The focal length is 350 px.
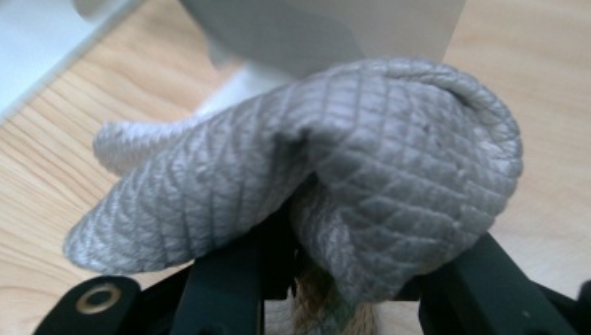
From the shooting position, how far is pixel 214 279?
62mm

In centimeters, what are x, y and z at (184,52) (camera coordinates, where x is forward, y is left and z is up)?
(20.2, 6.4, 6.7)

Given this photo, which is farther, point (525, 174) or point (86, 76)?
point (86, 76)

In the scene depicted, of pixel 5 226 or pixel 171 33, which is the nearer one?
pixel 5 226

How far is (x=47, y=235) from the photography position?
0.498 feet

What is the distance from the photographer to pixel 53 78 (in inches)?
7.84

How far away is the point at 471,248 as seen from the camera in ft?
0.221

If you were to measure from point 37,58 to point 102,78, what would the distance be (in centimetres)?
4.8

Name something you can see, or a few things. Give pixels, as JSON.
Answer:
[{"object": "grey quilted cloth", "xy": [321, 166]}]

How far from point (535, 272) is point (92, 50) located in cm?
25.1

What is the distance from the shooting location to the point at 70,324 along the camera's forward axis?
5.3cm

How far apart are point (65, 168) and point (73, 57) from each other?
0.079 metres

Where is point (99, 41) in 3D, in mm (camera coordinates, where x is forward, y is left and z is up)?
(212, 119, 77)

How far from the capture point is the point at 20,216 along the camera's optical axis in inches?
6.18

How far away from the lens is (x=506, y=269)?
62mm

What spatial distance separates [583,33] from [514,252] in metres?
0.143

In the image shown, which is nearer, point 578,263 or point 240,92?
point 578,263

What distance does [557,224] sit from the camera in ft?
0.458
